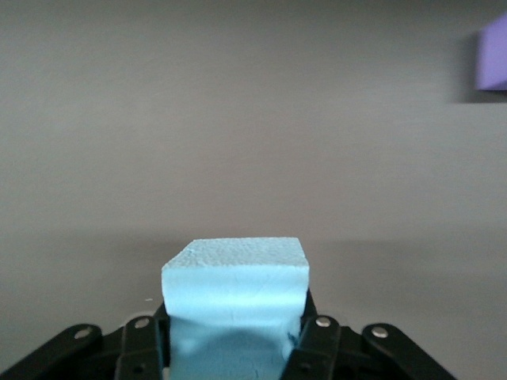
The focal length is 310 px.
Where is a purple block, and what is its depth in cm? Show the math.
Pixel: (492, 59)
Opposite edges: (491, 23), (491, 89)
Size in pixels = 89 - 23 = 66 px
Physical size ≈ 6.2 cm
Depth = focal length × physical size / size in pixels = 310 × 6.2 / 66 = 29.1 cm
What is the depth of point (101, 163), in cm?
34.3
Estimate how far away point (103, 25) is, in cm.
32.9
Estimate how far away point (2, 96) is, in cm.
34.5
